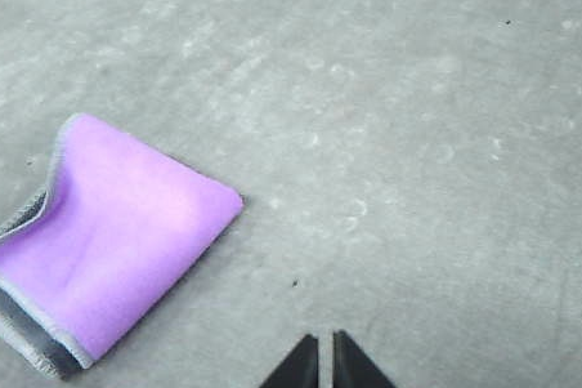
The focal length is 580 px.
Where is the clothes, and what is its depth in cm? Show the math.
Location: (101, 244)
Endpoints: (3, 338), (164, 154)
Size in pixels = √((164 − 3)² + (338 − 154)²) = 244 px
True size ≈ 12.8 cm
Depth = focal length × true size ÷ size in pixels = 580 × 12.8 ÷ 244 = 30.4 cm
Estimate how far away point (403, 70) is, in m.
0.395
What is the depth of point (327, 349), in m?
0.116
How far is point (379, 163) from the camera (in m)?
0.350
